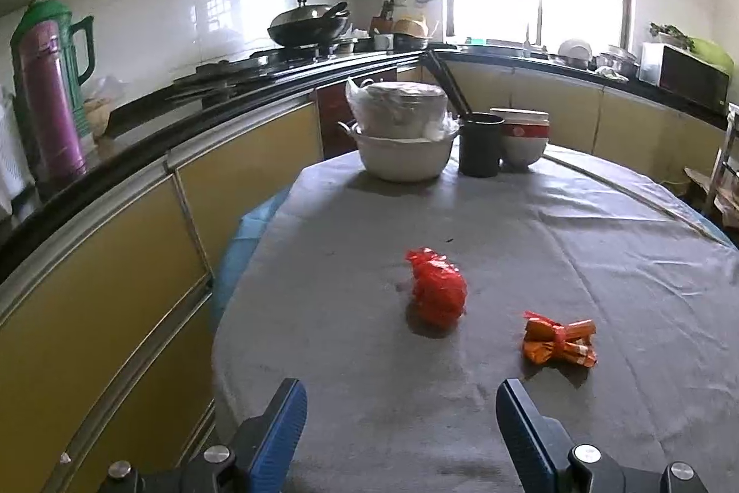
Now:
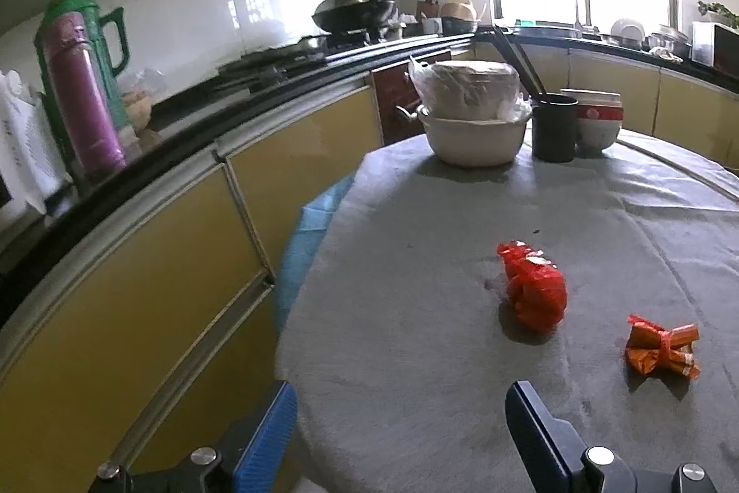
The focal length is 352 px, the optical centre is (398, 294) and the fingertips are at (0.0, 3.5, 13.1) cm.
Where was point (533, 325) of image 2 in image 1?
[434, 321]
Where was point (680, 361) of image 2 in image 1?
[574, 352]
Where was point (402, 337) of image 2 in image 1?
[318, 332]
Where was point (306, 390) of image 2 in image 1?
[236, 376]
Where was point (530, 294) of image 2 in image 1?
[430, 293]
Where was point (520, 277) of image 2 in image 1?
[422, 278]
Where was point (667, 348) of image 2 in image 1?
[562, 341]
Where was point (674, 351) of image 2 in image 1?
[568, 343]
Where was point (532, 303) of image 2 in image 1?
[431, 301]
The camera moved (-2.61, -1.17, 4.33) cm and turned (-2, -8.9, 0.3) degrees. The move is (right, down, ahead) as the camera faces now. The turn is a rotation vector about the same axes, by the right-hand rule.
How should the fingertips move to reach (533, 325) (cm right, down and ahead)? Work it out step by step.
In image 1: (434, 321)
Lens distortion: too large to triangulate
Depth ≈ 25.8 cm
Right of the camera ≈ 10.5 cm
Down from the camera ≈ 2.4 cm
Offset = (right, down, depth) - fingertips = (10.5, 2.4, 25.8) - (0.0, 3.5, 13.1) = (10.5, -1.1, 12.7) cm
Is that point where the fingertips would close? no
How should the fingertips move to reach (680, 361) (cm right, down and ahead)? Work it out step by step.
In image 1: (574, 352)
Lens distortion: too large to triangulate
Depth ≈ 20.0 cm
Right of the camera ≈ 21.4 cm
Down from the camera ≈ 5.1 cm
Offset = (right, down, depth) - fingertips = (21.4, 5.1, 20.0) - (0.0, 3.5, 13.1) = (21.4, 1.6, 6.9) cm
Is that point where the fingertips would close? no
